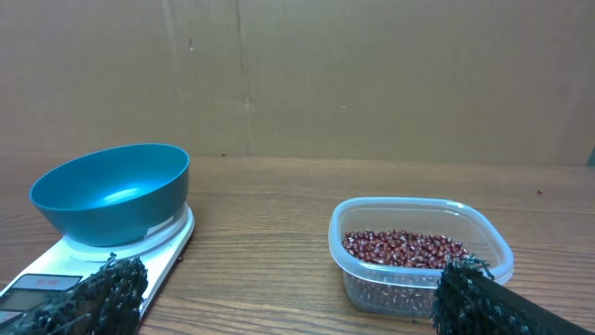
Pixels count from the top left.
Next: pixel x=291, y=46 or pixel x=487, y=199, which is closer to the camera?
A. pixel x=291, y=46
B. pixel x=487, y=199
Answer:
B.
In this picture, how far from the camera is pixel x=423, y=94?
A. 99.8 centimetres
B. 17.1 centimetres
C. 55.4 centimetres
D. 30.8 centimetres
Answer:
C.
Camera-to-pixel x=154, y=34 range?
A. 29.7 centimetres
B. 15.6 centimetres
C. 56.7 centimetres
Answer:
C.
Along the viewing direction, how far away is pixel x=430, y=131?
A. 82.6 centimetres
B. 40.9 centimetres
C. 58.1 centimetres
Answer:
C.
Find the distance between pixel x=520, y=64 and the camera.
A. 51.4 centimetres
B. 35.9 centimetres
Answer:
A.
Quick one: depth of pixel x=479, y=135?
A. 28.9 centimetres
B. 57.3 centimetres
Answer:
B.
